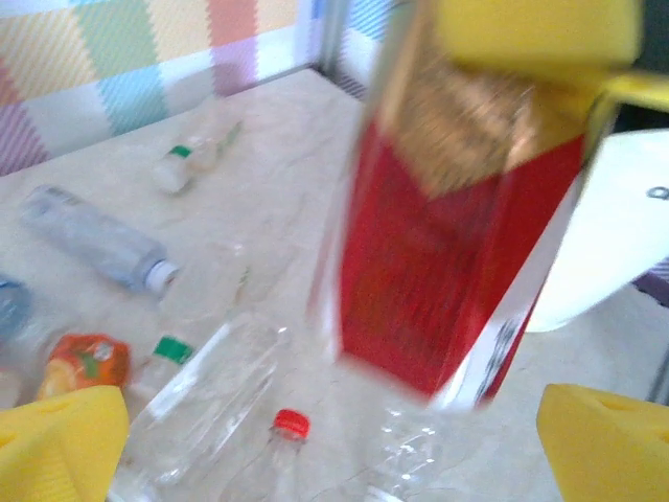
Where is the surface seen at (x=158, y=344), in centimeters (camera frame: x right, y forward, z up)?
(-14.7, 35.2, -7.9)

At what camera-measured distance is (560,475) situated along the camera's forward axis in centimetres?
8.6

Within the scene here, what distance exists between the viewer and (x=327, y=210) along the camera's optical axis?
1.794 feet

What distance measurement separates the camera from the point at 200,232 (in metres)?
0.492

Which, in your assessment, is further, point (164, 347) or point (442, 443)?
point (442, 443)

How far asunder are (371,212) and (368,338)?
3.7cm

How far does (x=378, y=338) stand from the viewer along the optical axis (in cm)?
12.0

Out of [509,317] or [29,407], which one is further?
[509,317]

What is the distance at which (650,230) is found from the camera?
0.308m

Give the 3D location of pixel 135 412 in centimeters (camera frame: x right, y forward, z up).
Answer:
(-16.7, 35.2, -13.8)

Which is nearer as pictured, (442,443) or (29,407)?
(29,407)

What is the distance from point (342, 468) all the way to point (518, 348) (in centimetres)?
24.0

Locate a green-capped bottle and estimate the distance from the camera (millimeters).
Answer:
(170, 351), 348 millimeters

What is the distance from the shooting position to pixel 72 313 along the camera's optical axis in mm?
405

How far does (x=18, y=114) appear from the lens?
479 millimetres

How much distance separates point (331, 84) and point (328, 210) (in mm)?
325

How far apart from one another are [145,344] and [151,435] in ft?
0.455

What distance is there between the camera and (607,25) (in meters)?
0.073
